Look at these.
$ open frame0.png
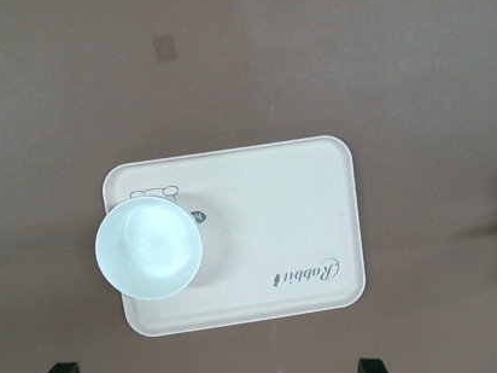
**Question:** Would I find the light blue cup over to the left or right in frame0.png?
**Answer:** Left

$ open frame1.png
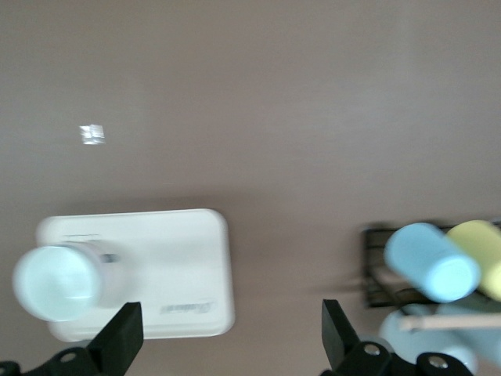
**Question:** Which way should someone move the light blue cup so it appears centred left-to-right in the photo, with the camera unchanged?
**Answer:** Left

